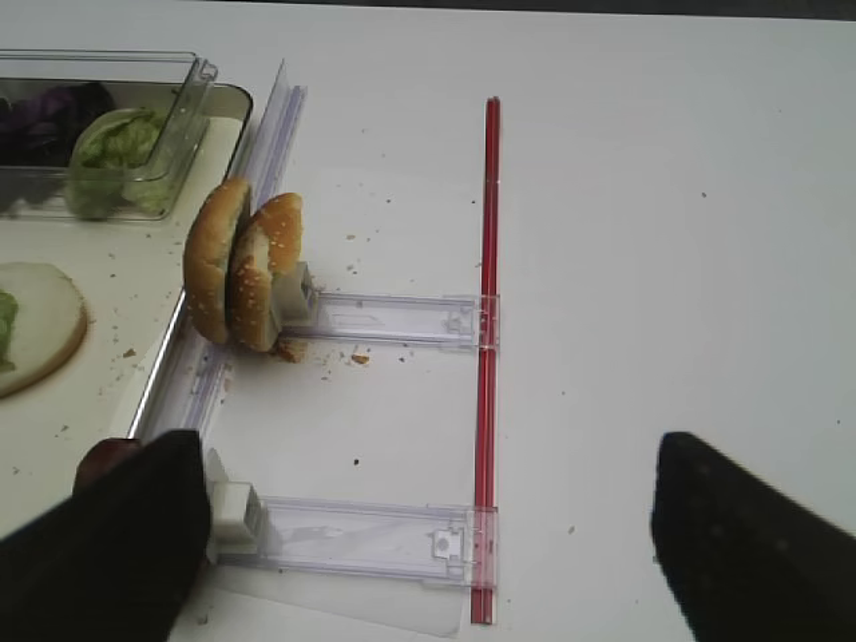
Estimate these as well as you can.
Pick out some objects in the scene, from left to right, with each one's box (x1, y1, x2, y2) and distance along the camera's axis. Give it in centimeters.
1. clear plastic container: [0, 49, 217, 219], 47.3 cm
2. green lettuce: [0, 290, 19, 372], 39.3 cm
3. purple cabbage: [0, 82, 115, 213], 47.8 cm
4. round flatbread: [0, 262, 88, 397], 38.9 cm
5. green lettuce: [66, 108, 170, 219], 47.1 cm
6. sesame burger bun: [183, 178, 251, 344], 32.5 cm
7. white plastic block: [210, 481, 263, 552], 29.5 cm
8. clear plastic rail: [218, 498, 496, 588], 32.7 cm
9. sesame burger bun: [227, 194, 302, 352], 34.0 cm
10. clear plastic rail: [282, 292, 496, 349], 40.9 cm
11. red stick: [471, 98, 500, 625], 31.2 cm

